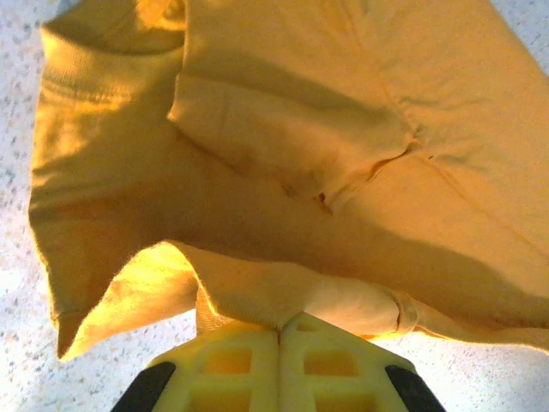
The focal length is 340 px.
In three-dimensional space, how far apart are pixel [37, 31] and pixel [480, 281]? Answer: Around 402 mm
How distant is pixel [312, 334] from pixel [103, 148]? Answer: Around 151 mm
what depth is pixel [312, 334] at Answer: Around 75 mm
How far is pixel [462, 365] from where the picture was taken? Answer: Around 373 mm
